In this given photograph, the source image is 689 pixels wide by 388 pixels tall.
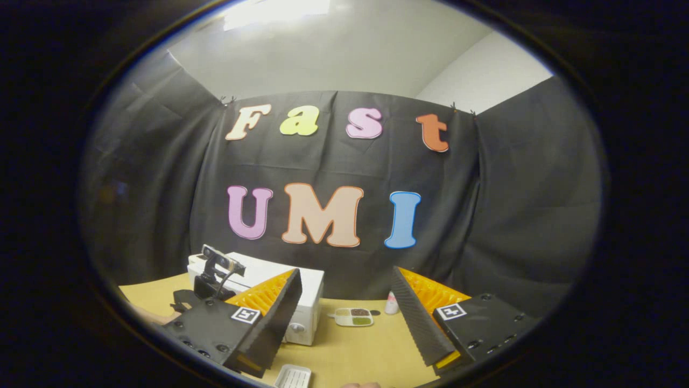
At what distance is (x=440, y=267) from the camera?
76.0cm

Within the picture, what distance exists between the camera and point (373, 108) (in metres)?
0.87

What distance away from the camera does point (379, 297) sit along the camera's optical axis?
0.74m

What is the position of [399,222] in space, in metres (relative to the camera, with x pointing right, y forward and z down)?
(0.258, 0.782, 0.134)

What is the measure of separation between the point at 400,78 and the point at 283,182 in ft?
6.60

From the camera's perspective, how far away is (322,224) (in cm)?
77.3

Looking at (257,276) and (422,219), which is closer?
(257,276)

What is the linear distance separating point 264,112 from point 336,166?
1.996 ft

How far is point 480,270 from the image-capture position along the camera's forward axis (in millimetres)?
581

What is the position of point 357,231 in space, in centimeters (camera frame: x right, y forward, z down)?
(5.7, 77.3, 18.0)

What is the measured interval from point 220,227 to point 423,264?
110.3cm

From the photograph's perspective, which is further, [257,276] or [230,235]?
[230,235]

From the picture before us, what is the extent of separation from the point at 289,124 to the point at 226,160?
43.2 cm

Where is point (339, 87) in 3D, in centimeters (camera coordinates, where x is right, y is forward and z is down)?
(-6.1, 175.9, -157.5)

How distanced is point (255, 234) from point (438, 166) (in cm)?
103.2

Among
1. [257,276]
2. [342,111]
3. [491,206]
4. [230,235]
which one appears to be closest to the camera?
[257,276]

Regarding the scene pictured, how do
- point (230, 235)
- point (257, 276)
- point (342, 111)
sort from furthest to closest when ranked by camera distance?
1. point (342, 111)
2. point (230, 235)
3. point (257, 276)

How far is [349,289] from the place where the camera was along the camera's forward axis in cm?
74.1

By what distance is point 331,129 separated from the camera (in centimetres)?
84.3

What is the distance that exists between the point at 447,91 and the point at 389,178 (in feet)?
4.63

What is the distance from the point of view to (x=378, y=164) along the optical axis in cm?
81.3

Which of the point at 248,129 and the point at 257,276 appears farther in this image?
the point at 248,129

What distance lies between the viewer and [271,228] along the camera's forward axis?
2.525 feet
